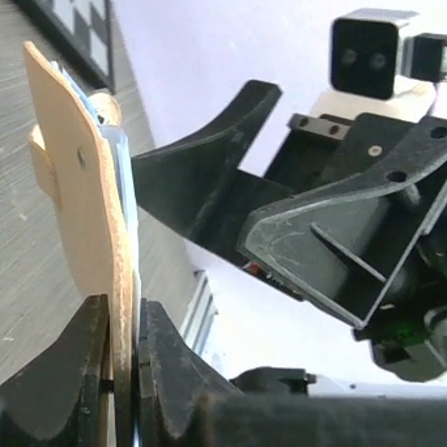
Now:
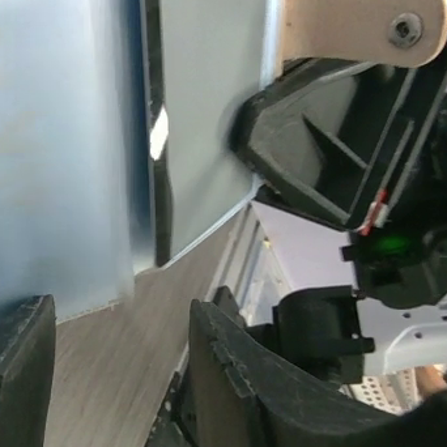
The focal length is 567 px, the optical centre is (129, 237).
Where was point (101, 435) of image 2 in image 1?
out of view
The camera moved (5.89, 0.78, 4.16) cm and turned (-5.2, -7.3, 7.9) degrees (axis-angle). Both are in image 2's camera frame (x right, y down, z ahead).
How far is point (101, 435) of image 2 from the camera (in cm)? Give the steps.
Match in image 1: out of view, so can't triangulate
Estimated depth ~ 39.2 cm
